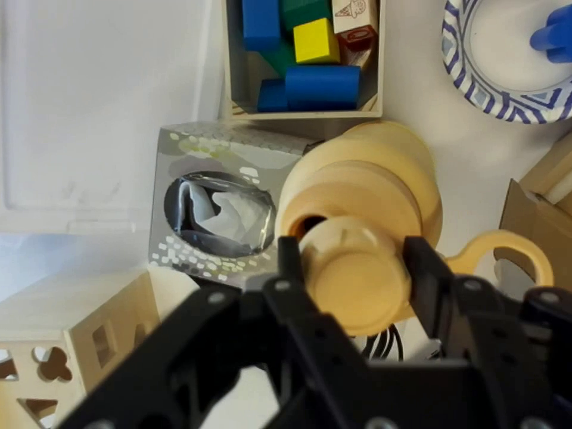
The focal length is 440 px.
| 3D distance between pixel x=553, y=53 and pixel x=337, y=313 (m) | 0.335 |
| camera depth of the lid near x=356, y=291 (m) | 0.162 |
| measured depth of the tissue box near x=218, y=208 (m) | 0.310 |
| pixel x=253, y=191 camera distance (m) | 0.322 |
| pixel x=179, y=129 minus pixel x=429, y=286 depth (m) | 0.193 |
